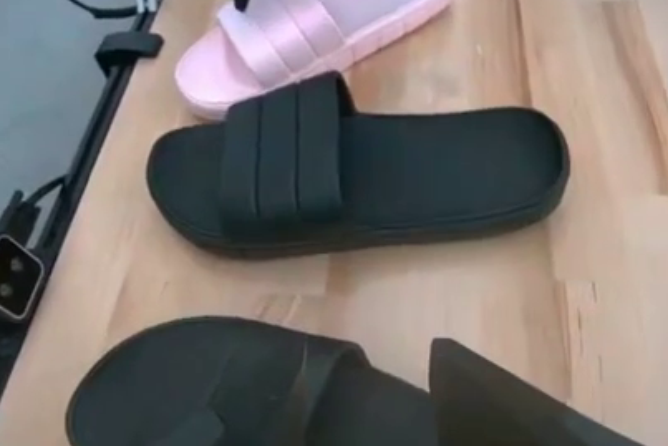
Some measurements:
### Relative to my gripper, is the pink slide on the left or the right?
[A] right
[B] left
[B]

### Up or down, in the image from the gripper's camera, to point the fingers at the pink slide?
[A] down
[B] up
[B]

### sideways move needed to align with the strap at (282, 191)?
[A] left by 3.4 centimetres
[B] right by 3.4 centimetres
[A]

### Figure out whether the textured footbed at (451, 176) lies left or right of the hand.
[A] right
[B] left
[A]

### Camera distance of the pink slide?
[A] 27.6 centimetres
[B] 39.7 centimetres
[C] 19.2 centimetres
[B]

